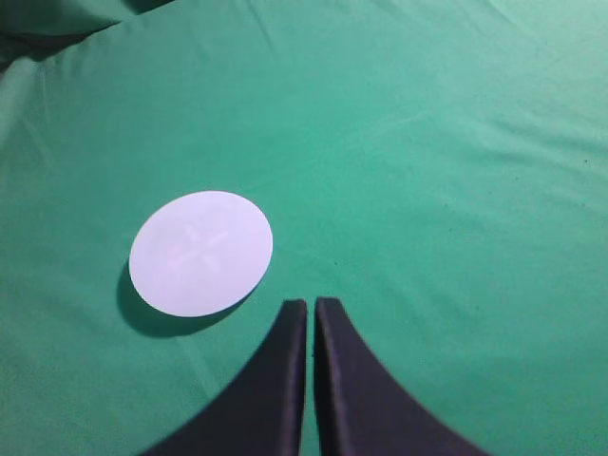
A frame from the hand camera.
The camera sees the spot at pixel (365,161) at a depth of 409 millimeters.
From the spot at pixel (2,233) to the spot at pixel (8,256) it is 33 millimeters.
The 3D distance between the spot at pixel (443,143) and the spot at pixel (463,365) comes to 186 millimeters.
A string stretched from the spot at pixel (456,226) to the spot at pixel (168,256) would measure 230 millimeters.
The depth of the spot at pixel (2,233) is 452 millimeters.
The picture puts the spot at pixel (463,365) at a depth of 300 millimeters.
For the spot at pixel (456,226) versus the spot at pixel (8,256), the deeper object is the spot at pixel (8,256).
The spot at pixel (443,143) lies at roughly 401 millimeters from the camera.
